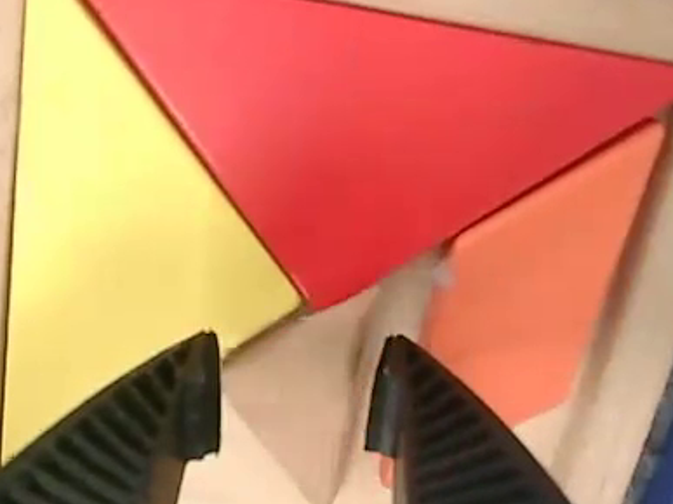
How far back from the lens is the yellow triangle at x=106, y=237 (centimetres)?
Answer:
The camera is 13.3 cm from the yellow triangle at x=106, y=237.
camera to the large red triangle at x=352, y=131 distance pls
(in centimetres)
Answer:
I'd estimate 12.6 cm.
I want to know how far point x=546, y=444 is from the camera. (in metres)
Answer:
0.147 m, roughly.
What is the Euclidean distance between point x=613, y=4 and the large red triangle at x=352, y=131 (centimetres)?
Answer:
Looks like 4.2 cm.
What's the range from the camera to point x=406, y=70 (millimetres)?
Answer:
123 mm or so.
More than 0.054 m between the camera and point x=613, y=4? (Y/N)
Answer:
Y.
